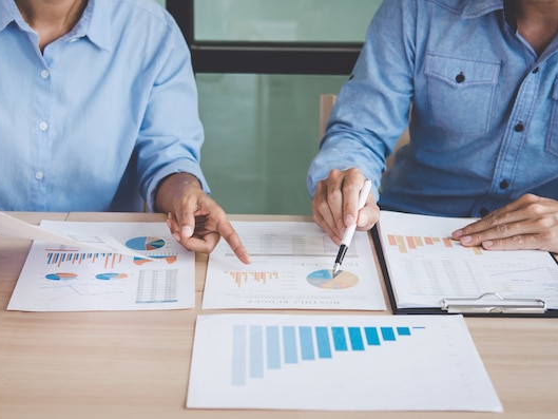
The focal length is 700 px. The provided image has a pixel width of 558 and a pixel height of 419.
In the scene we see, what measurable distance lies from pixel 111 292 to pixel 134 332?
0.11 metres

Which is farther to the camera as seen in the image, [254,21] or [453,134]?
[254,21]

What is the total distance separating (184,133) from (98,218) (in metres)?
0.33

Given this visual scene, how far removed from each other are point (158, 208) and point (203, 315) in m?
0.48

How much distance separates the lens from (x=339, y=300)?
1.05 meters

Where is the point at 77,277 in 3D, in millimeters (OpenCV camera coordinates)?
(-317, 106, 1092)

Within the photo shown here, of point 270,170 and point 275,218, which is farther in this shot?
point 270,170

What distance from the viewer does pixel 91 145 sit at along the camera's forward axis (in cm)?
147

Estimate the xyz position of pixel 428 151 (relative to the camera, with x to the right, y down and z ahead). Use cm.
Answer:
(36, -14, 167)

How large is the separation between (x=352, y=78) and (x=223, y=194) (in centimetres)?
134

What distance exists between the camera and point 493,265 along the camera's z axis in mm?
1158

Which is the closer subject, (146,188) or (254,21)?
(146,188)

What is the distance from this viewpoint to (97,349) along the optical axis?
0.92m

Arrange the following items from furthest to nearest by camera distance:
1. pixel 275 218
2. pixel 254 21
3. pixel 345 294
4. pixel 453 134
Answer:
1. pixel 254 21
2. pixel 453 134
3. pixel 275 218
4. pixel 345 294

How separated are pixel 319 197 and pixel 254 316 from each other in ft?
1.16

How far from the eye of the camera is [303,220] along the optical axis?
1342 millimetres

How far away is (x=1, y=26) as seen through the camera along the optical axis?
1353 mm

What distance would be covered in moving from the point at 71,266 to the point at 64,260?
0.03 m

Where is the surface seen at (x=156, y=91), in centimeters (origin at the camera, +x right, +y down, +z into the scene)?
(-27, -26, 152)

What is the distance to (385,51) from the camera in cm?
158

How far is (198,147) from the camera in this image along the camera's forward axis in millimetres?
1570

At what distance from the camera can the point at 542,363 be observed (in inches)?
36.3

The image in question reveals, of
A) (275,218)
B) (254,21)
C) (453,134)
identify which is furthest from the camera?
(254,21)
